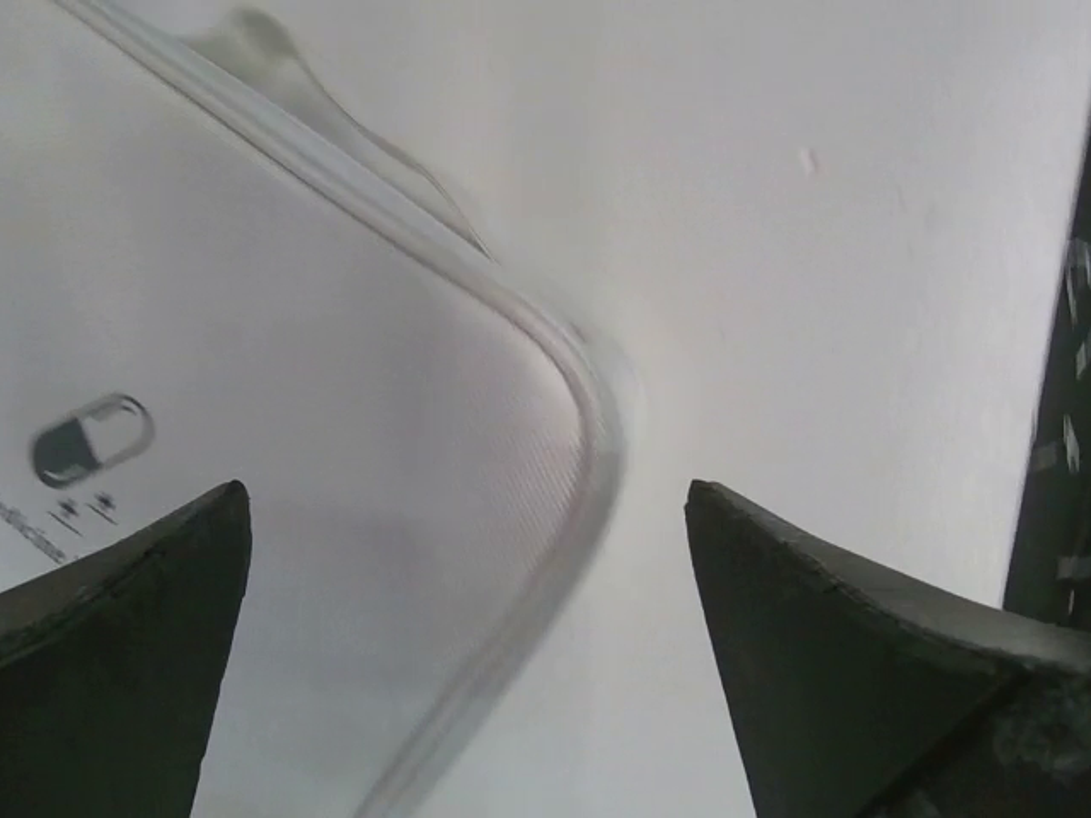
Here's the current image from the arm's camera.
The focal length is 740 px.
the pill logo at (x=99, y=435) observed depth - 21.2cm
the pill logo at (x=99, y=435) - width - 1.9cm
